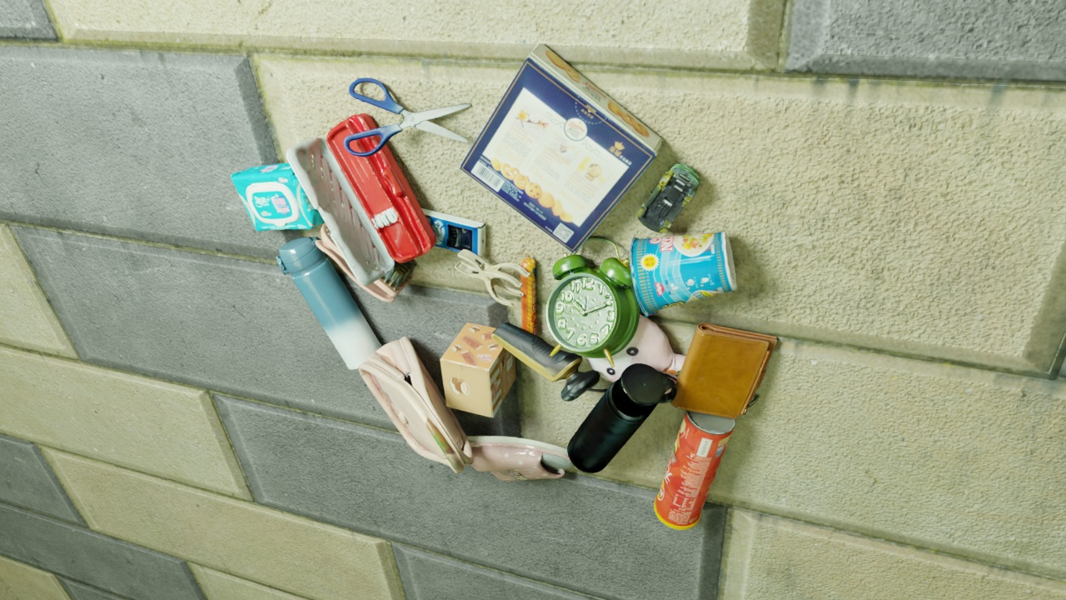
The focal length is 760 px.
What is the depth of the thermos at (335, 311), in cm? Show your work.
Edges: (289, 241), (368, 357)
Physical size across the line of sight ≈ 21.5 cm
Apparent size = √((368 − 289)² + (357 − 241)²) = 140 px
Distance from the camera = focal length × physical size / apparent size = 760 × 21.5 / 140 = 116.7 cm
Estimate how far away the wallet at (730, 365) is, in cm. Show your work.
Edges: (739, 329), (706, 414)
Physical size across the line of sight ≈ 11.8 cm
Apparent size = √((739 − 706)² + (414 − 329)²) = 91 px
Distance from the camera = focal length × physical size / apparent size = 760 × 11.8 / 91 = 98.5 cm
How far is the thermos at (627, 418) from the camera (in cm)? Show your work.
Edges: (571, 462), (661, 372)
Physical size across the line of sight ≈ 17.8 cm
Apparent size = √((661 − 571)² + (462 − 372)²) = 127 px
Distance from the camera = focal length × physical size / apparent size = 760 × 17.8 / 127 = 106.5 cm
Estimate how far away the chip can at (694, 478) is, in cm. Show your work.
Edges: (711, 415), (670, 527)
Physical size across the line of sight ≈ 17.2 cm
Apparent size = √((711 − 670)² + (527 − 415)²) = 119 px
Distance from the camera = focal length × physical size / apparent size = 760 × 17.2 / 119 = 109.8 cm
